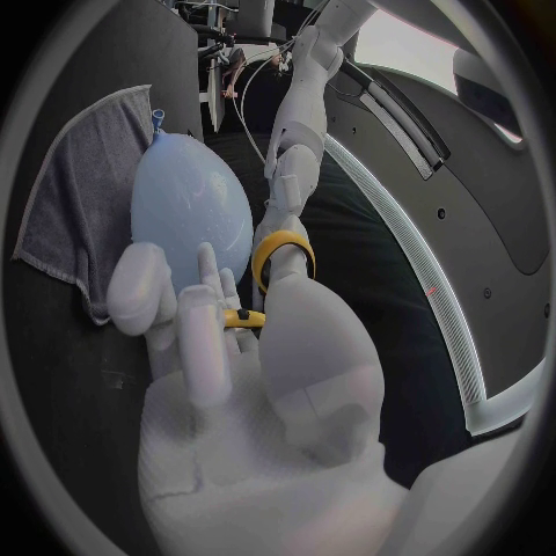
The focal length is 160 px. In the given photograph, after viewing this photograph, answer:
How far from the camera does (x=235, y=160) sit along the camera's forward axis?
1560 millimetres

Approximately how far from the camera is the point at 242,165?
150.4 centimetres

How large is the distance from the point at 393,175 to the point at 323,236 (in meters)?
1.024

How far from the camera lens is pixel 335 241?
1.127 metres

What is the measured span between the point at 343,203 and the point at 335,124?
4.348 feet

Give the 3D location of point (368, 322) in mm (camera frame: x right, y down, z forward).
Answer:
(579, 221, 835)

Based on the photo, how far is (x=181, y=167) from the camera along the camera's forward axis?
126 millimetres

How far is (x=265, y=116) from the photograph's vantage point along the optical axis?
2.082 m

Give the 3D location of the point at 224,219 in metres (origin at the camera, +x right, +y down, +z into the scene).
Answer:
(-0.054, -0.050, 0.159)

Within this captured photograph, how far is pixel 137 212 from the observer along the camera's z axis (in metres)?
0.124

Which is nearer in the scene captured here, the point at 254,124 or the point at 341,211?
the point at 341,211

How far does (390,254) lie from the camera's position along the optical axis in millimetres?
1184

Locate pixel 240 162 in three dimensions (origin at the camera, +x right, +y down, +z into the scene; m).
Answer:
(-0.373, -1.023, 1.540)

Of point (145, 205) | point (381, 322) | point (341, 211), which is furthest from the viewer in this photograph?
point (341, 211)

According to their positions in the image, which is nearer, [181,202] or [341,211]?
[181,202]

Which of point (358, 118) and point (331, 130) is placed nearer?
point (358, 118)

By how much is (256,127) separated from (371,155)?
1.872 metres

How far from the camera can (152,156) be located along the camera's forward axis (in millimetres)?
117

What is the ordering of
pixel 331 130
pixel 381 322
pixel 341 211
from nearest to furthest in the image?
1. pixel 381 322
2. pixel 341 211
3. pixel 331 130

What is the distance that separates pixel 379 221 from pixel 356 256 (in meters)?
0.673

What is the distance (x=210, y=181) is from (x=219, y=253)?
0.063 m

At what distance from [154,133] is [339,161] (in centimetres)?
240.5

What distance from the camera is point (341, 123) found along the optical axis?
170.0cm
